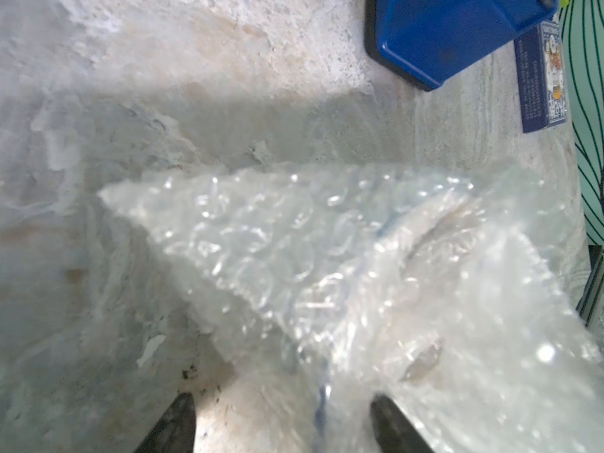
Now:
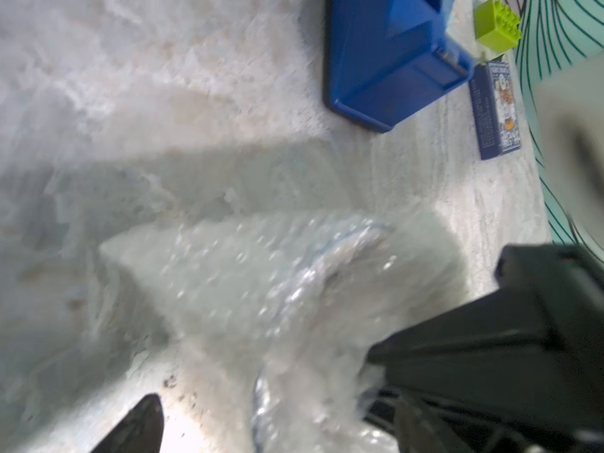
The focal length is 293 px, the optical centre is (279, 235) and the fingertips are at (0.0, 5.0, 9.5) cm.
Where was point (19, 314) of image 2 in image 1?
[0, 284]
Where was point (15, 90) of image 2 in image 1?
out of view
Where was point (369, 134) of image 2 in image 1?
[413, 92]
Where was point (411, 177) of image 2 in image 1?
[455, 146]
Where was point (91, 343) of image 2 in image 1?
[94, 323]
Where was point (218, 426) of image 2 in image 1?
[245, 425]
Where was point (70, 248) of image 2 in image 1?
[66, 203]
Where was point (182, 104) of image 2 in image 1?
[205, 32]
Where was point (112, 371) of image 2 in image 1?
[120, 359]
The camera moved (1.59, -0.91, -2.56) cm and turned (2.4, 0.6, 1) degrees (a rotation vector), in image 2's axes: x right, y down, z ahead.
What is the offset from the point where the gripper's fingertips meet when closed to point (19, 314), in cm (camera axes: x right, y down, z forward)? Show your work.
Match in image 1: (0, 284)
Lens distortion: small
Without the rotation = (0, 284) rotated by (-2.4, -0.6, -1) degrees = (-7, 302)
Shift in x = -7 - 19 = -26 px
Pixels from centre = -7 - 279 = -286 px
Depth = (focal length * move right - pixels from centre * move ahead) / shift = (293 * 1.59 - (-286) * (-2.56)) / (-26) = (465.87 - 732.16) / (-26) = -266.29 / (-26) = 10.2 cm
Right of the camera ~ -9.1 cm
Down from the camera ~ 2.6 cm
From the fingertips = (right, down, depth) - fingertips = (-9.1, 2.6, 10.2) - (0.0, 5.0, 9.5) = (-9.1, -2.4, 0.7) cm
Between the fingers? no
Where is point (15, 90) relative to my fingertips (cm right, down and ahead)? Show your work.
Match in image 1: out of view, so can't triangulate
Depth by eye ~ 10.7 cm
Right of the camera ~ -9.7 cm
Down from the camera ~ -5.0 cm
From the fingertips = (right, down, depth) - fingertips = (-9.7, -5.0, 10.7) - (0.0, 5.0, 9.5) = (-9.7, -10.0, 1.2) cm
Between the fingers? no
